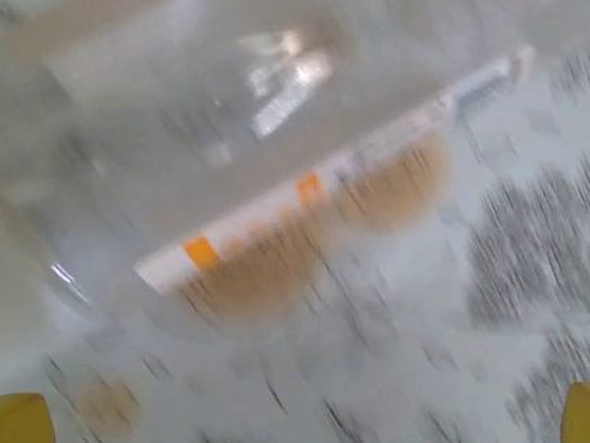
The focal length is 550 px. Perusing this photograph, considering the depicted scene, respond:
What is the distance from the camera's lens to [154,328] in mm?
138

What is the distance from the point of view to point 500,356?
146mm

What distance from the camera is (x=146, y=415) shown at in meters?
0.136

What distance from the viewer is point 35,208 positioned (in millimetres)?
136

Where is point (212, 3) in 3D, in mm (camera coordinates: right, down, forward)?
(-22, -58, 144)

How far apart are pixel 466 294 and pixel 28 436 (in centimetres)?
10.7

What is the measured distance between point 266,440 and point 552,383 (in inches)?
3.07

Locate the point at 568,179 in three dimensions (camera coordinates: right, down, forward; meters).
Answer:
(0.076, -0.012, 0.152)

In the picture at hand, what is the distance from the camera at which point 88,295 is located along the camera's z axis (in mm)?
136

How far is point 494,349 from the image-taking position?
0.146 metres

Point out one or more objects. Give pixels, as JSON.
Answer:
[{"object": "clear bottle", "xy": [260, 116]}]

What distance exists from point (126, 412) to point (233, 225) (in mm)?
53

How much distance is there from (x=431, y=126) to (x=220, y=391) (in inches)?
3.49

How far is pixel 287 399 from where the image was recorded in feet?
0.459

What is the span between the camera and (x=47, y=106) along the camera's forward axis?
13.8cm
